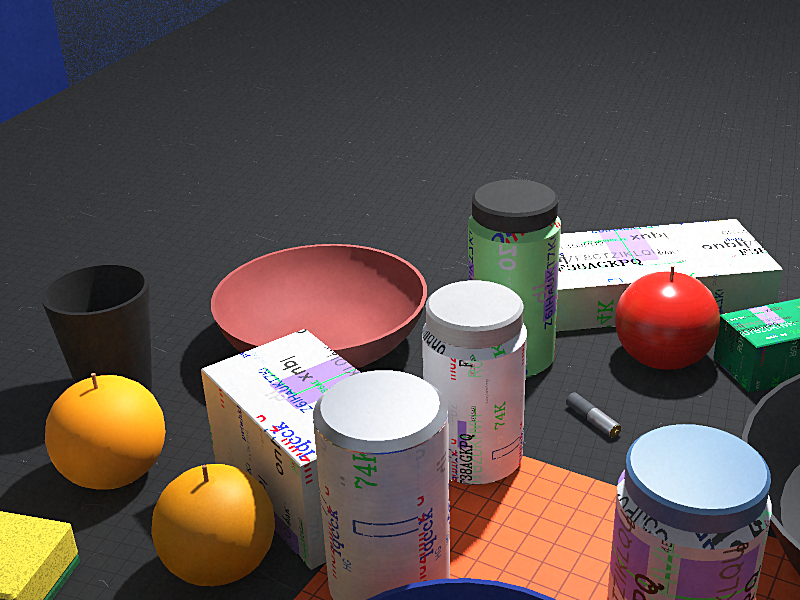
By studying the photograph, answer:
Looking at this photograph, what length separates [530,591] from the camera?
48.7 cm

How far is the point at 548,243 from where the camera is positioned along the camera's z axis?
0.681m

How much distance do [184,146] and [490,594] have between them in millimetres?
778

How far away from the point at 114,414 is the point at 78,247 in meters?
0.368

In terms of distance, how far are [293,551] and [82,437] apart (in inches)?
5.57

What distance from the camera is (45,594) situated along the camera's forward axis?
1.831ft

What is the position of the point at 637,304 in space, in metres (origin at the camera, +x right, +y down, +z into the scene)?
(0.164, 0.003, 0.712)

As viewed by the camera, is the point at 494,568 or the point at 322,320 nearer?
the point at 494,568

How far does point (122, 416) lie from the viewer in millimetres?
615

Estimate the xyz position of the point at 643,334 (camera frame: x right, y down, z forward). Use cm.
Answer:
(16.7, 2.4, 70.7)

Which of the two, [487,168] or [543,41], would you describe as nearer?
[487,168]

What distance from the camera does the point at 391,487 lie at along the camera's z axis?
487 mm

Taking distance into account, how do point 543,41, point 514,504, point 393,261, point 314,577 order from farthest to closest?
1. point 543,41
2. point 393,261
3. point 514,504
4. point 314,577

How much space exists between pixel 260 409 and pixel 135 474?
0.105 metres

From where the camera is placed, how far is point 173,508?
545 mm

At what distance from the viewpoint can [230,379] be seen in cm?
60.8

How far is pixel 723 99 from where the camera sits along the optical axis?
121.9 cm

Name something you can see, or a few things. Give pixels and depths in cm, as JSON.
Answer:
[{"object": "box", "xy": [655, 249], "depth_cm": 81.6}, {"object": "jar", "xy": [690, 517], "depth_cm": 47.0}]
